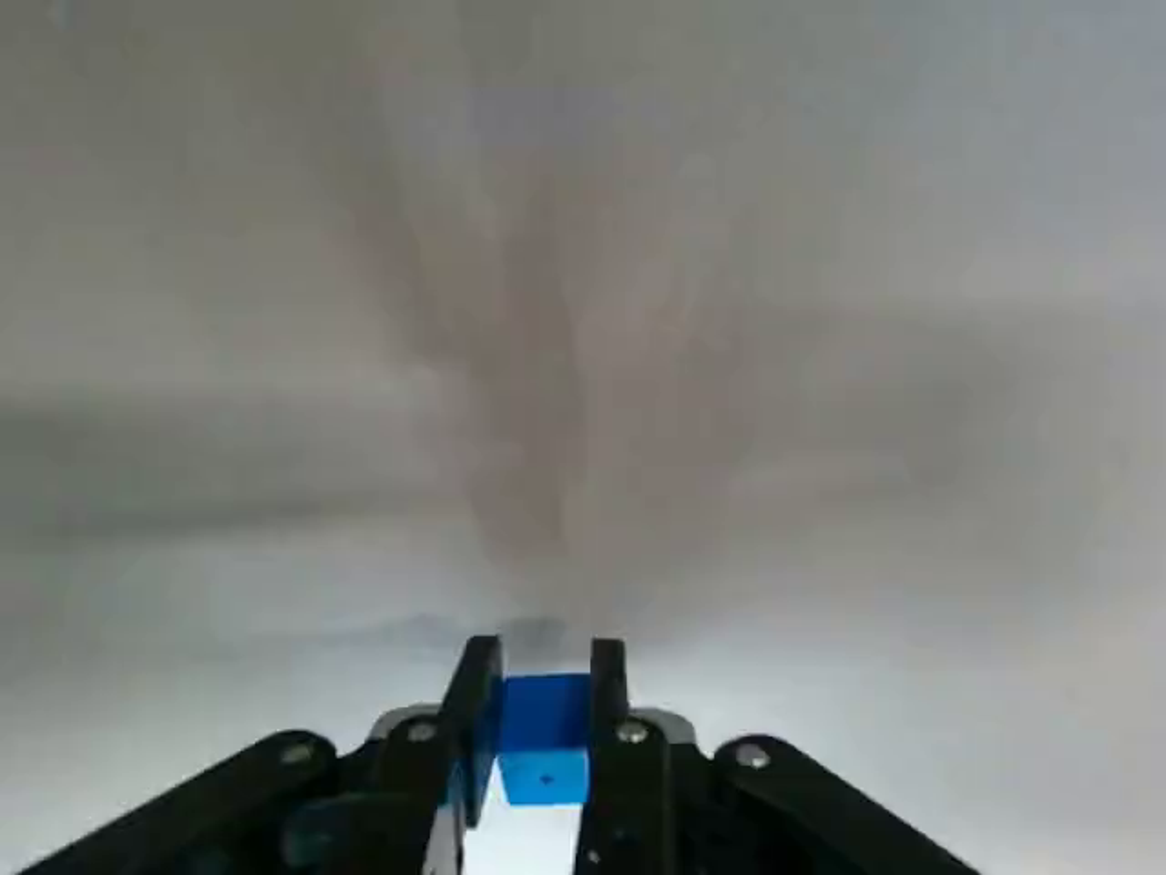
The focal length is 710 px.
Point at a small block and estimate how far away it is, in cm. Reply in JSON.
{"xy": [543, 731], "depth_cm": 14.2}
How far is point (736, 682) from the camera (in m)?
0.181
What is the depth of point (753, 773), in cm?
9.8
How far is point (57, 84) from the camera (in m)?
0.123
